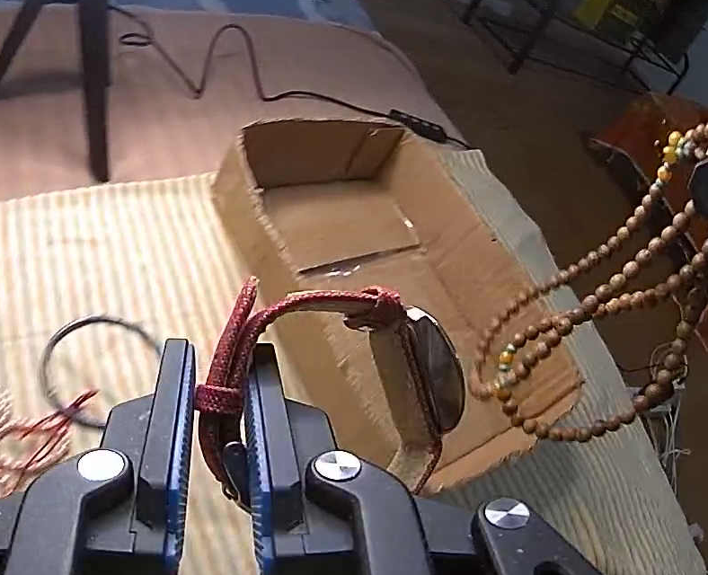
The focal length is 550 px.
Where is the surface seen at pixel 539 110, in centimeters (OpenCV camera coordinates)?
(62.6, -54.0, 166.9)

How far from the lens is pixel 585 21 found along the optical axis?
1881 millimetres

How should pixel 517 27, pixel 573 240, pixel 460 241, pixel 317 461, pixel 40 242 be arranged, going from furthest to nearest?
pixel 517 27, pixel 573 240, pixel 460 241, pixel 40 242, pixel 317 461

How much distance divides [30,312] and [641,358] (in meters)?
1.227

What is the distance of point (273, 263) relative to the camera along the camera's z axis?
1.015ft

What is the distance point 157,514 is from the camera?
0.230ft

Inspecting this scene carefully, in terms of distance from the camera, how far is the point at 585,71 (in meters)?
2.227

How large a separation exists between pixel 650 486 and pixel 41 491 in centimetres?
51.7

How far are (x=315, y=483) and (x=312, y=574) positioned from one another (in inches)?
0.55

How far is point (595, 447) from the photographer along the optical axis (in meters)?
0.425

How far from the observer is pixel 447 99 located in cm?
140.9

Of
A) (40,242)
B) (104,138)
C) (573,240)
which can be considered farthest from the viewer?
(573,240)

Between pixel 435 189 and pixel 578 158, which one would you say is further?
pixel 578 158

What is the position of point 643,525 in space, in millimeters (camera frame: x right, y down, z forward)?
(265, 209, 406)

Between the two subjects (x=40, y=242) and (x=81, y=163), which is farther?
(x=81, y=163)

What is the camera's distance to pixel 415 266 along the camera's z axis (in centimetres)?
43.3

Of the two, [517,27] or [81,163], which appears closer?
[81,163]

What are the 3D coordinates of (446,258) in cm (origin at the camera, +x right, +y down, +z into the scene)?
(7.3, -2.2, 43.4)

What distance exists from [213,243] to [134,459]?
29.3 centimetres

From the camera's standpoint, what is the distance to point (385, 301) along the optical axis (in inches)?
4.54

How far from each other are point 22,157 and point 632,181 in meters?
1.694

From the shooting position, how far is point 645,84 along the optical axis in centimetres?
281.1

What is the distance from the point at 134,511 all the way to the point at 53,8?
0.548 metres
